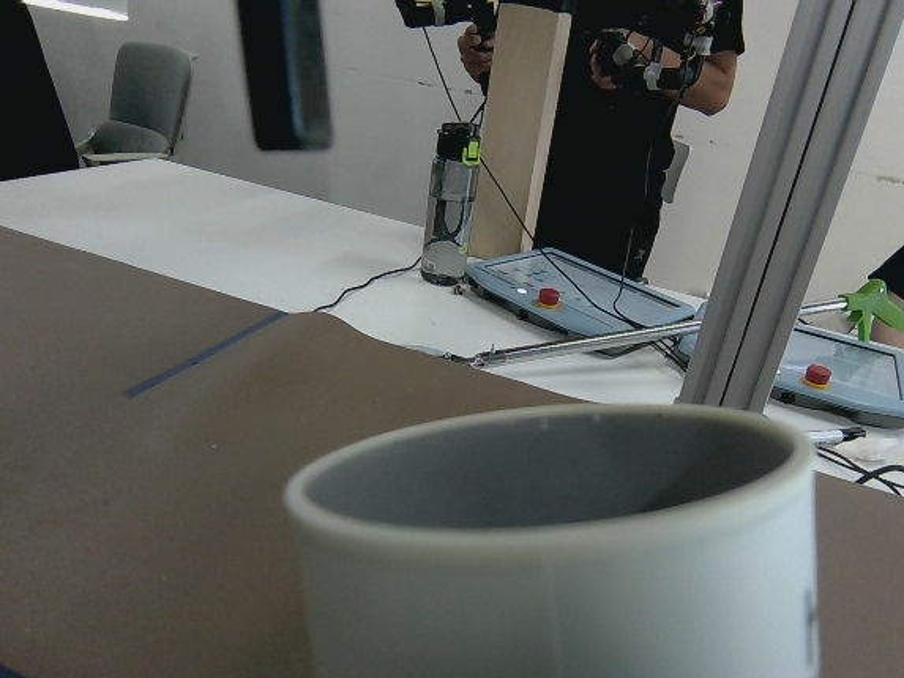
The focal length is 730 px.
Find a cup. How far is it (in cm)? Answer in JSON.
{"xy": [570, 579], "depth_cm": 10.2}
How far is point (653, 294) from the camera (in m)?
1.113
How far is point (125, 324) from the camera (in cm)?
62.1
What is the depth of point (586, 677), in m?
0.104
